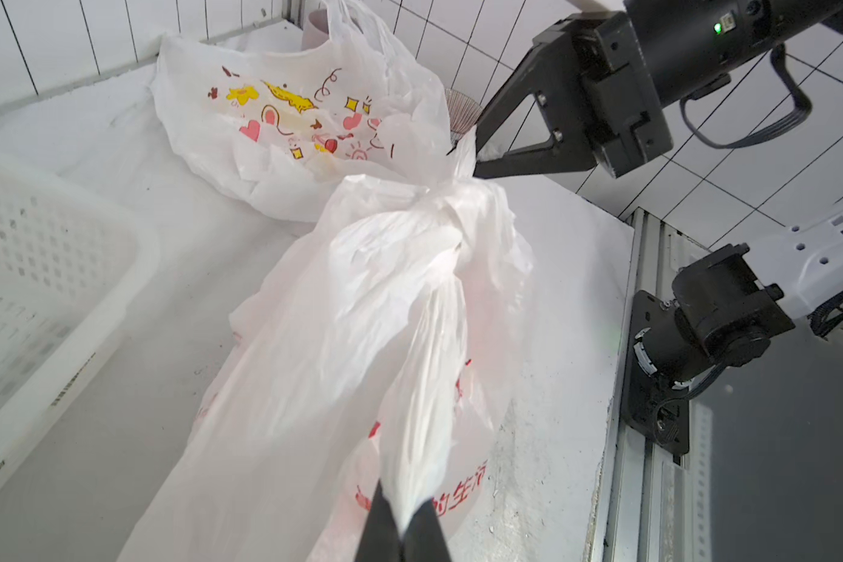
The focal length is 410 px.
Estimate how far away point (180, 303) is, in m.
0.360
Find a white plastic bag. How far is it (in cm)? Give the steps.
Location: (277, 124)
Opposite edges: (183, 157), (415, 60)
Size in pixels = sqrt((415 - 183)^2 + (157 - 60)^2) = 251 px
Real size ≈ 31.9 cm
Distance = focal length * real size / size in pixels = 410 * 31.9 / 251 = 52.1 cm
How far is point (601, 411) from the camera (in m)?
0.419
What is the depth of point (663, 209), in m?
0.663
